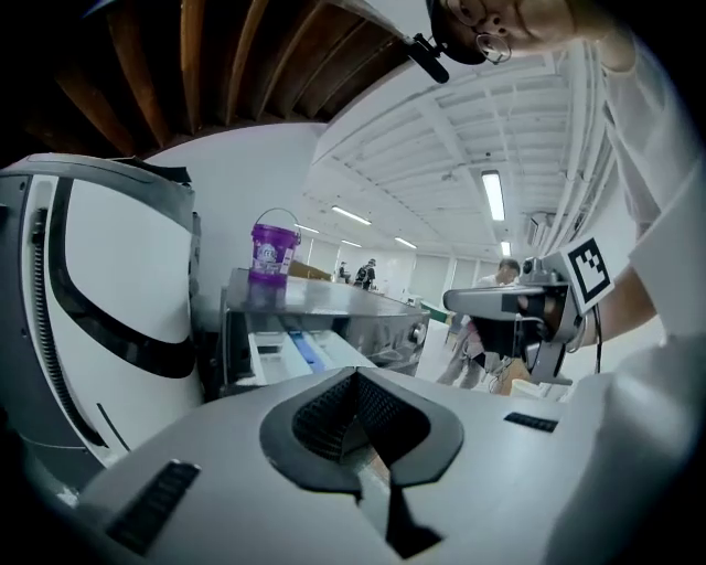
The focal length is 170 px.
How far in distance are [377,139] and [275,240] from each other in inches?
82.02

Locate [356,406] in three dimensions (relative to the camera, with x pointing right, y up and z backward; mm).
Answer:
(3, -81, -95)

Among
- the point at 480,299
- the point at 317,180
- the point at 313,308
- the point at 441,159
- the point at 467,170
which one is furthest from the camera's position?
the point at 317,180

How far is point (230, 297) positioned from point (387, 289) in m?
5.61

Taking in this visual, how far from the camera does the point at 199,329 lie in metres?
1.12

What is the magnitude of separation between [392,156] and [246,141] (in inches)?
69.93

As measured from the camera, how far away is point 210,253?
1.18 m

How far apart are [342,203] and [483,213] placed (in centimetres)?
306.8

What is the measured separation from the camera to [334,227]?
17.283ft

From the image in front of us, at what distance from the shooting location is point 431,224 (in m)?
3.84

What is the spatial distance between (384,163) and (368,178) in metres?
0.54

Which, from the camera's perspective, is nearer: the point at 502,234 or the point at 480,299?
the point at 480,299

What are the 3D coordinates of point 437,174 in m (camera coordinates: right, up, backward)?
(1.222, 1.567, -2.004)

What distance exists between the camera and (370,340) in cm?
34.5

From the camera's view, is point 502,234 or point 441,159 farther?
point 502,234

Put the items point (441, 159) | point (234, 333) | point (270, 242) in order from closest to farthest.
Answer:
point (234, 333)
point (270, 242)
point (441, 159)

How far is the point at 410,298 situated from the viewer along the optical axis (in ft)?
18.25

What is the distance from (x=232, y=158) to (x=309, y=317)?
1.68 m

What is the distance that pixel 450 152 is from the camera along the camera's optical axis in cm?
135.6

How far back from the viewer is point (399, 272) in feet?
18.14

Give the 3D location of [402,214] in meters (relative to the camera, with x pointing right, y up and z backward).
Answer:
(1.157, 1.609, -3.647)

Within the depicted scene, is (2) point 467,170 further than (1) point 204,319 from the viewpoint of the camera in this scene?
Yes

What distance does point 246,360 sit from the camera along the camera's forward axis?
0.692ft
